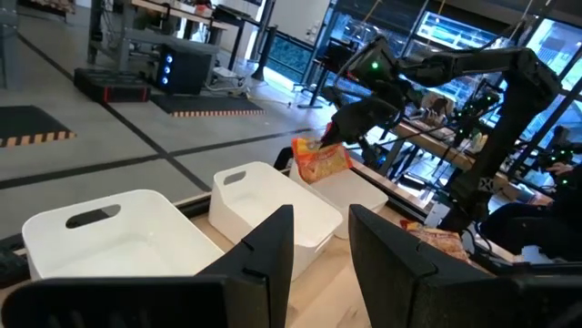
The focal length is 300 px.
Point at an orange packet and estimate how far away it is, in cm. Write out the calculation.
Position in the image: (322, 162)
Edges: (314, 139), (328, 175)
Apparent span = √((328 - 314)² + (175 - 139)²) = 39 px
Physical span ≈ 8.7 cm
Distance from the camera = focal length · physical span / apparent span = 300 · 8.7 / 39 = 66.9 cm
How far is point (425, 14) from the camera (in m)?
4.054
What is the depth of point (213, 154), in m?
2.486
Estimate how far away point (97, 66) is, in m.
3.125
